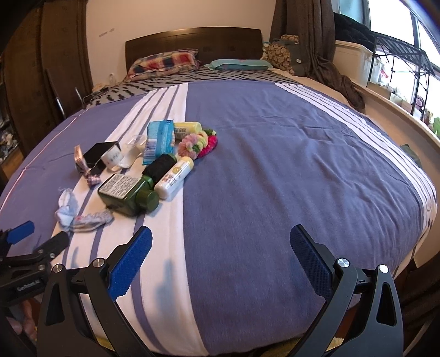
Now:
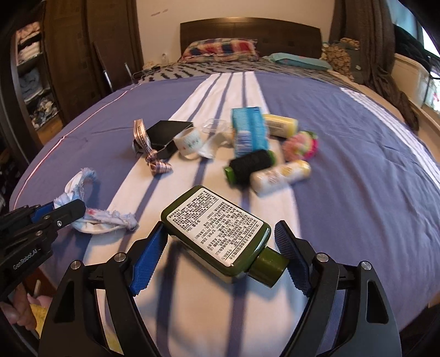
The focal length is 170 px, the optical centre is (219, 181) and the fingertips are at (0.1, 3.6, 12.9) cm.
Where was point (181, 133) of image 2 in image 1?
[107, 151]
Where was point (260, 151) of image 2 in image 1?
[161, 155]
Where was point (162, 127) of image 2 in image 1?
[97, 148]
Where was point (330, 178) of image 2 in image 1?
[223, 164]
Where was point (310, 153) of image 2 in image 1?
[207, 148]
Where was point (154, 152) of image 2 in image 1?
[89, 170]
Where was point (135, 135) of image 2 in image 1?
[76, 158]
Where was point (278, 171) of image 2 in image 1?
[171, 171]
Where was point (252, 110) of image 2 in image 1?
[166, 121]
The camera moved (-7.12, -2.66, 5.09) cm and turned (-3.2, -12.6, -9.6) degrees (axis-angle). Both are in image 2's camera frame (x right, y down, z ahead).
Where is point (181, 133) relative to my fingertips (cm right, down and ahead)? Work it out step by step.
Same point in image 1: (107, 151)
Lens distortion: too large to triangulate
Depth by eye ≈ 22.0 cm
Right of the camera ≈ -5.1 cm
Down from the camera ≈ -6.4 cm
From the fingertips = (right, down, depth) - fingertips = (-5.1, -6.4, 22.0) - (0.1, 3.6, 12.9) = (-5.2, -10.0, 9.1) cm
Between the fingers? no
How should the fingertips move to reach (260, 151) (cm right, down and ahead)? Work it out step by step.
Same point in image 1: (161, 155)
Lens distortion: too large to triangulate
Depth by eye ≈ 17.4 cm
Right of the camera ≈ 4.3 cm
Down from the camera ≈ -3.2 cm
From the fingertips = (right, down, depth) - fingertips = (4.3, -3.2, 17.4) - (0.1, 3.6, 12.9) = (4.2, -6.8, 4.5) cm
Between the fingers? no
